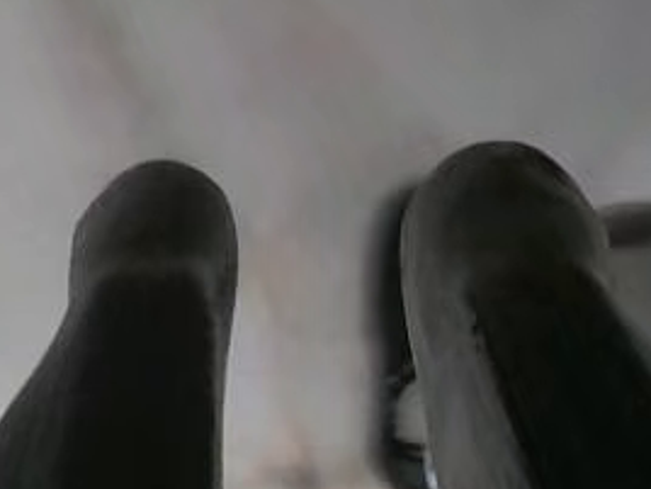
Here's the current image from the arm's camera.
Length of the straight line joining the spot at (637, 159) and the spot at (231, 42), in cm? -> 25.1 cm
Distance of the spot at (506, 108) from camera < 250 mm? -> no
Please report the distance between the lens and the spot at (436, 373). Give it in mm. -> 88 mm
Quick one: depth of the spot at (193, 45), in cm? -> 58.8 cm
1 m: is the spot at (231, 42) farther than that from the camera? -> no
